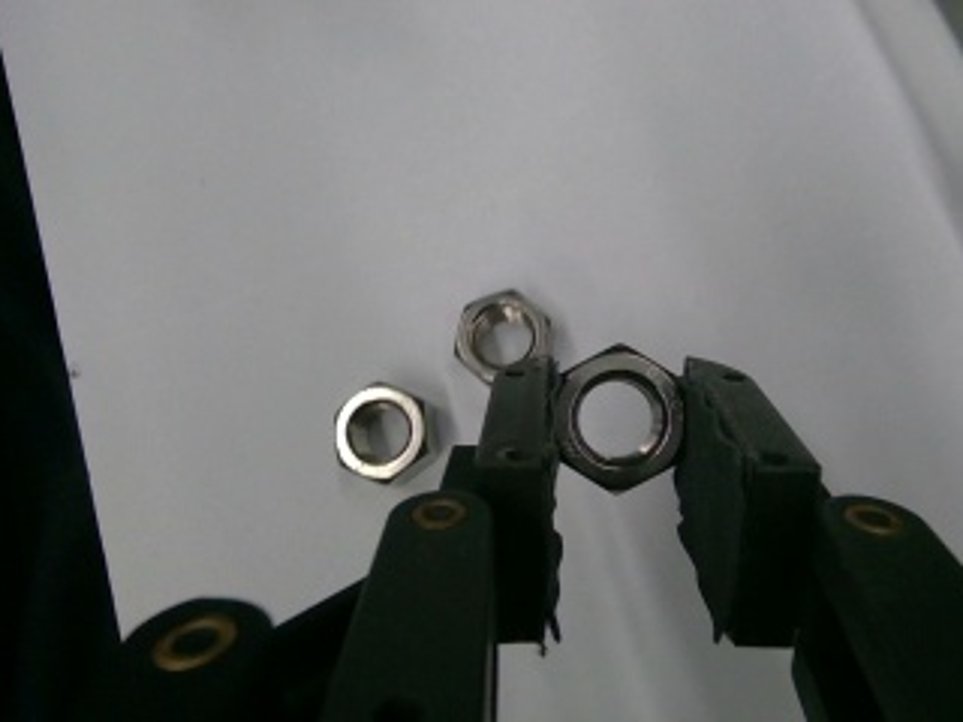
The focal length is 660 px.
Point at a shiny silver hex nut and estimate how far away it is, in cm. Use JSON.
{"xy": [618, 473], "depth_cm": 9.3}
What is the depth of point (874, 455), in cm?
14.6
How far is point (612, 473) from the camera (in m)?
0.09
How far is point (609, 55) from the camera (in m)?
0.17
